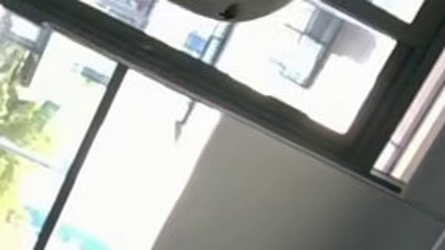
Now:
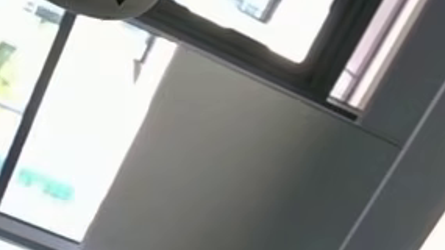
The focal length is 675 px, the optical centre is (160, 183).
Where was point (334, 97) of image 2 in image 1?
[378, 169]
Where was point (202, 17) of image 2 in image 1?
[242, 84]
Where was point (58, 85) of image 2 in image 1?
[101, 147]
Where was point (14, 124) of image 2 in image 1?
[56, 183]
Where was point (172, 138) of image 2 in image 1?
[213, 203]
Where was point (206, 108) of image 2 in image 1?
[248, 175]
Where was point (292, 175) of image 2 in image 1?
[334, 246]
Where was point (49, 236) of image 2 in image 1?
out of view
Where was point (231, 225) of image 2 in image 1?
out of view
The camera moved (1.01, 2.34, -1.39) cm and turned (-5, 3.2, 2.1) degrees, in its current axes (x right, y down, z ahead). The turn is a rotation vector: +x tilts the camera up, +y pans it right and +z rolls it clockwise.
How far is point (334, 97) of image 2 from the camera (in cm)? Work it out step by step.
In image 1: (378, 169)
Lens distortion: small
With the camera's turn undone = (378, 169) rotated by (5, -3.2, -2.1) degrees = (337, 103)
Parallax in y = 103 - 97 = 6 px, too small to triangulate
Estimated depth ~ 288.6 cm
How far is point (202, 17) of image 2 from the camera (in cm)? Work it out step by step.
In image 1: (242, 84)
Lens distortion: small
With the camera's turn undone = (242, 84) rotated by (5, -3.2, -2.1) degrees = (200, 21)
Parallax in y = 21 - 17 = 4 px, too small to triangulate
Estimated depth ~ 277.3 cm
